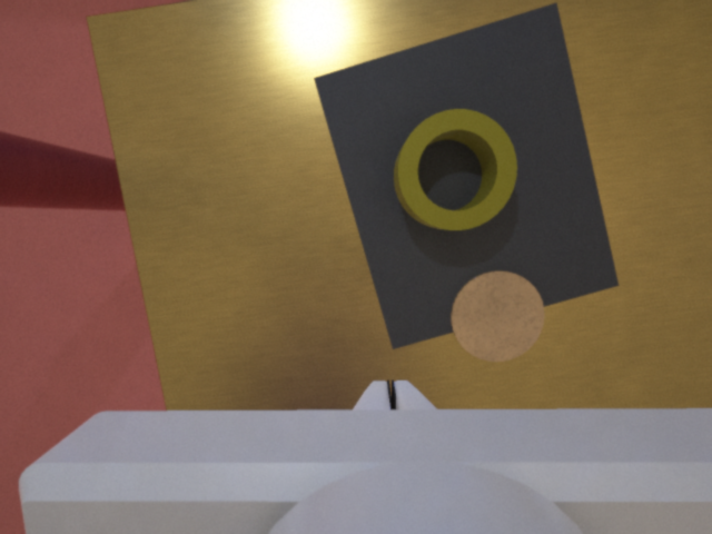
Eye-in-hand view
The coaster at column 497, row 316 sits 447 millimeters from the camera.
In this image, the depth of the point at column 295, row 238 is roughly 442 millimeters.
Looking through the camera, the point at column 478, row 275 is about 446 millimeters away.
